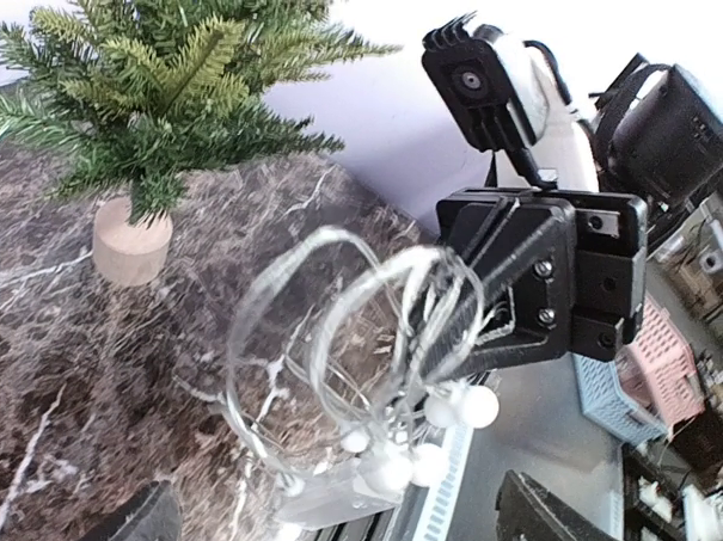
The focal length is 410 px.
Operator: Quick one: left or right to back the gripper off from the tree?
Robot: right
Operator: Which horizontal direction in the frame should the gripper slide to get away from the bulb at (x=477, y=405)?
Robot: left
Operator: Is a 11 cm forward movement of the gripper going to undershoot the tree with the fingertips? Yes or no?
Robot: yes
